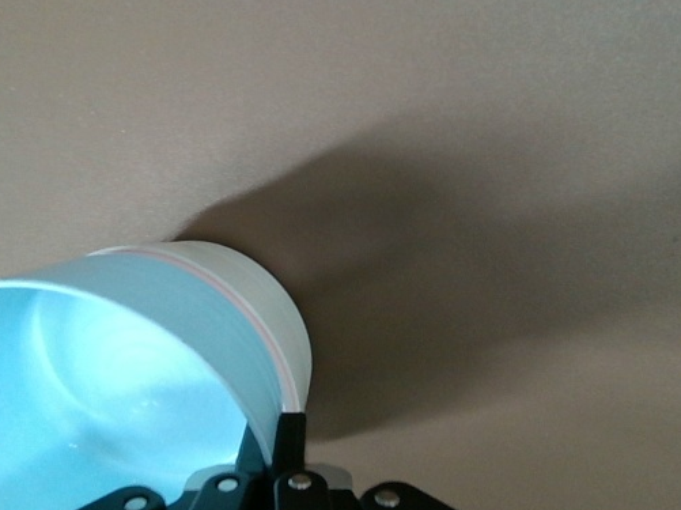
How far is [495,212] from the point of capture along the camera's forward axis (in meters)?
0.19

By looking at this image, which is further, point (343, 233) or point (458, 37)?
point (343, 233)

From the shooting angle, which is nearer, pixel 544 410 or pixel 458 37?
pixel 458 37

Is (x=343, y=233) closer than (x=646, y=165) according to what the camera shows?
No

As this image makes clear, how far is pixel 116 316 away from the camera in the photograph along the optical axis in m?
0.17

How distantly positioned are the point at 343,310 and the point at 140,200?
10.0 centimetres

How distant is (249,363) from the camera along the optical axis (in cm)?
13.7

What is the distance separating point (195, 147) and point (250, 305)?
0.284 feet

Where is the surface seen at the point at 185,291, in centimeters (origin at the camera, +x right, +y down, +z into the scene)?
(-4.1, 1.0, 13.7)

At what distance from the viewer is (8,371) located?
6.42 inches

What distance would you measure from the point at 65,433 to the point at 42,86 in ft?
0.48

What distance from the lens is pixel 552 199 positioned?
7.20 inches

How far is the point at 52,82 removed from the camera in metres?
0.22

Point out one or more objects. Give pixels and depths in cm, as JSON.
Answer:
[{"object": "round light-blue plastic-looking bowl", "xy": [79, 397], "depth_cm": 17.9}]

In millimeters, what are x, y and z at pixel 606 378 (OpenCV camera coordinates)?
(97, 45, 196)

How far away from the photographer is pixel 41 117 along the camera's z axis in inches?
8.92

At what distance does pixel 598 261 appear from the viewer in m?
0.18

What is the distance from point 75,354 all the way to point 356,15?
151mm
